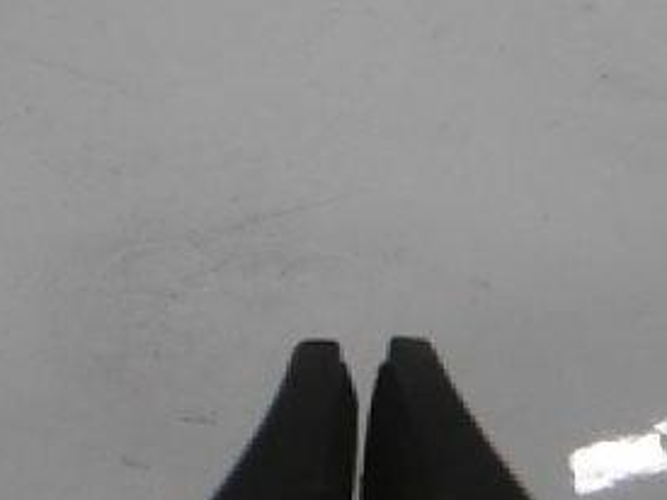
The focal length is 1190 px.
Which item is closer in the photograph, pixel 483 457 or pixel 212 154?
pixel 483 457

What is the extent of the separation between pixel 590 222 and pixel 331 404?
0.338ft

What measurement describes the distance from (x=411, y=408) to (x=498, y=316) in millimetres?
96

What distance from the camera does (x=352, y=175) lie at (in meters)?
0.193

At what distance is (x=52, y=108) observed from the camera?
196 millimetres

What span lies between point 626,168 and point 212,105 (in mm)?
68

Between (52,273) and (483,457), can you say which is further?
(52,273)

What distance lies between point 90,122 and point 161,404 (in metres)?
0.046

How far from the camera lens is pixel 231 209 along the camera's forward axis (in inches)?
7.60

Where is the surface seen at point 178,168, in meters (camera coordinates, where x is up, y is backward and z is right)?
(0.013, -0.194, -0.025)

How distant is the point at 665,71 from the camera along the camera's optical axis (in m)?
0.192

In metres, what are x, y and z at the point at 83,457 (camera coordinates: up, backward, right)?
(-0.032, -0.195, -0.039)

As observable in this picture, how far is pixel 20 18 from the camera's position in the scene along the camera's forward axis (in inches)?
7.77

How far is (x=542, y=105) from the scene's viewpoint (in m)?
0.193

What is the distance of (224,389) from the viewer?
0.635ft

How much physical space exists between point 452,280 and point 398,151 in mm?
22

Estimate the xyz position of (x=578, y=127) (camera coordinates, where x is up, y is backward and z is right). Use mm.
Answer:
(20, -192, 40)

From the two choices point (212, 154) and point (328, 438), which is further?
point (212, 154)

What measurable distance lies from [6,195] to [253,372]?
0.049m

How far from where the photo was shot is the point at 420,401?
10.1 cm

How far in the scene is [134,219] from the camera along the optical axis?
19.4cm
